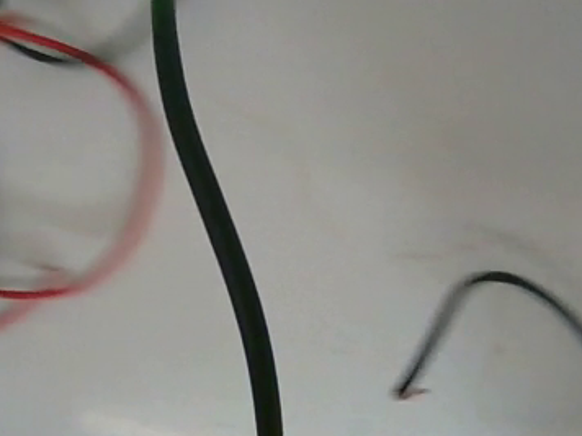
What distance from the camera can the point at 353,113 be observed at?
218 mm

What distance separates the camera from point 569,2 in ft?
0.671

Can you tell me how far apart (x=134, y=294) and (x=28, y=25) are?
10.9 centimetres

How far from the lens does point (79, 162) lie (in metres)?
0.239

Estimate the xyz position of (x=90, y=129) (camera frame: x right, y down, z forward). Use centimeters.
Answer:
(-7.4, -3.2, 23.8)

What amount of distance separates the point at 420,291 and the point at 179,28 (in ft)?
0.408

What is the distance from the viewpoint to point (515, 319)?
0.207 metres

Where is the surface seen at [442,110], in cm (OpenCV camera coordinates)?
(4.8, -3.4, 21.2)

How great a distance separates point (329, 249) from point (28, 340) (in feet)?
0.406

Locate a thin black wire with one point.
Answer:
(218,231)

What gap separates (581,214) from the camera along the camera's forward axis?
8.01 inches

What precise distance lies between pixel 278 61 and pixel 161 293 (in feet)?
0.302

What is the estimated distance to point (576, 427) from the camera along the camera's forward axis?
0.203 metres

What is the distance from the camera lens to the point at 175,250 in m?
0.231

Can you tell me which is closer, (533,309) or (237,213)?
(533,309)

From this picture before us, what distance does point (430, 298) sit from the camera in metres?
0.213

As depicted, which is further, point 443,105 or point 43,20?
point 43,20
